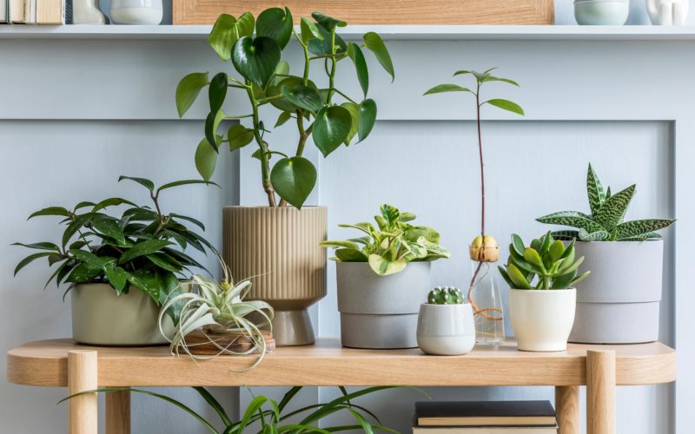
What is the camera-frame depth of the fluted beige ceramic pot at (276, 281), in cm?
255.7
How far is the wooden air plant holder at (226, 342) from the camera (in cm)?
245.5
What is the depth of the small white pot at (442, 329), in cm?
245.1
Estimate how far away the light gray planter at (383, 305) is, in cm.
252.1
